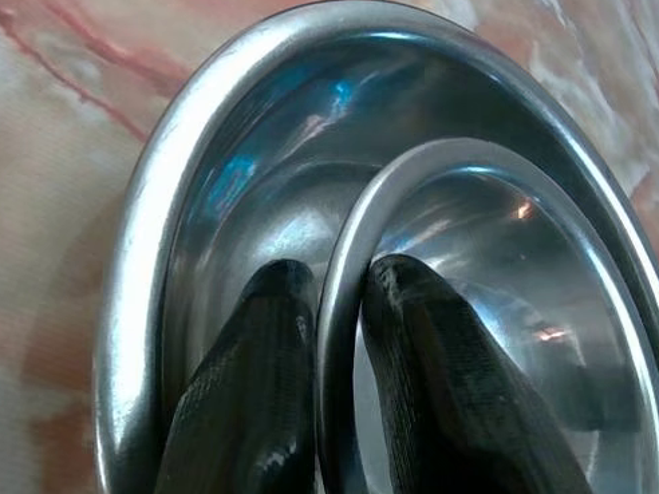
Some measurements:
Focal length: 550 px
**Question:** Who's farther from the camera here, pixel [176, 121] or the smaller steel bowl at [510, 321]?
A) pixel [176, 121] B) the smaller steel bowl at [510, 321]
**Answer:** B

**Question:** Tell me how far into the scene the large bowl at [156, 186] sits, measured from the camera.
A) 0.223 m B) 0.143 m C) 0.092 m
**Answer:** C

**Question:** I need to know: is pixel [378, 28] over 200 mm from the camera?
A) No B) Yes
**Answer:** A

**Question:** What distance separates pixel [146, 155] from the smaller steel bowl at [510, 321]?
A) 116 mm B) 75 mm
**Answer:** A

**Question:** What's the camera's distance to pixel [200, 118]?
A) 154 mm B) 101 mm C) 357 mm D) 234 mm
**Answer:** B

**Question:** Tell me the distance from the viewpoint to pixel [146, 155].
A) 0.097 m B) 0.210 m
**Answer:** A

